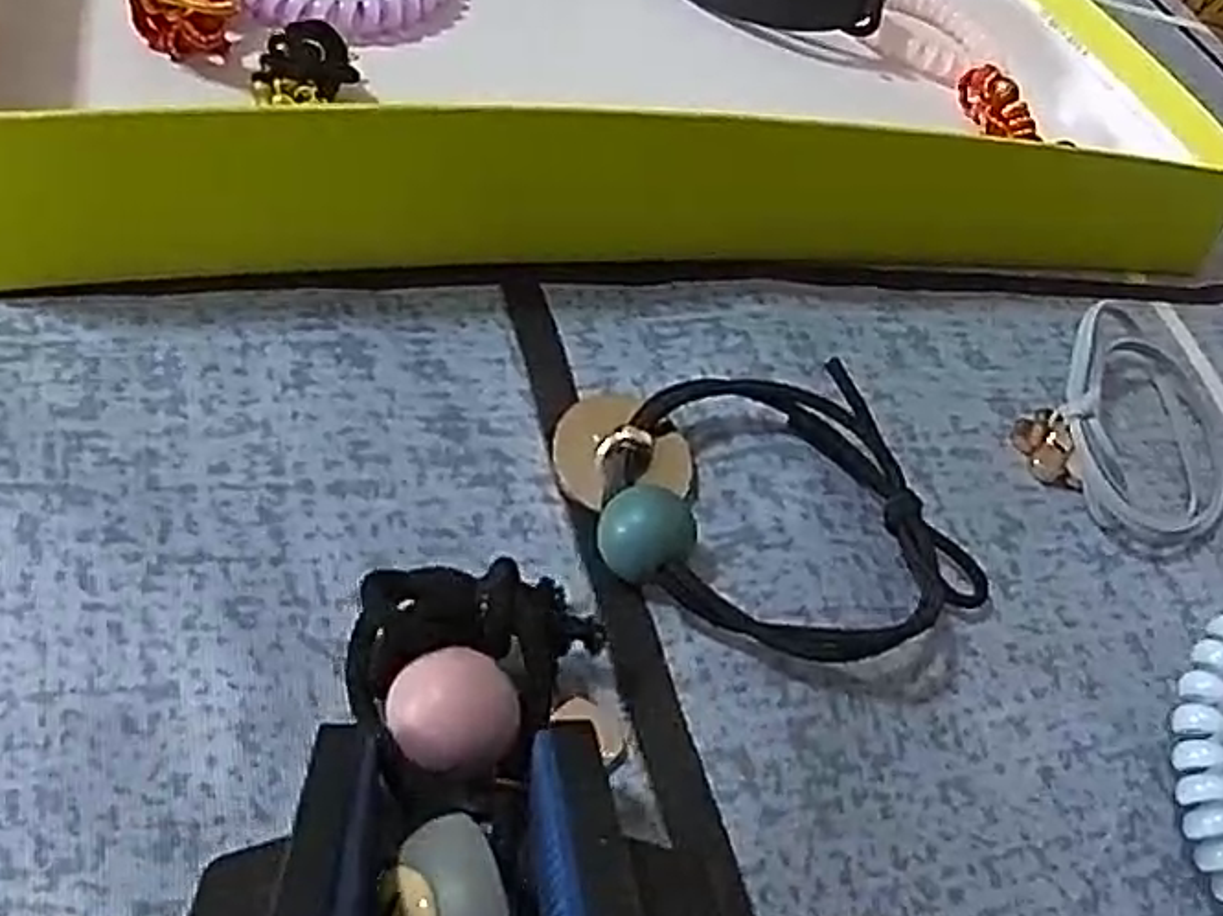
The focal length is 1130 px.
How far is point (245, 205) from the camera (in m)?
0.16
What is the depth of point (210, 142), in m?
0.15
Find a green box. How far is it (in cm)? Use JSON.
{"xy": [61, 183], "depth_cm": 15.4}
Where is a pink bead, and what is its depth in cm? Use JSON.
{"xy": [449, 707], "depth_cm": 11.8}
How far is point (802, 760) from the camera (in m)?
0.13
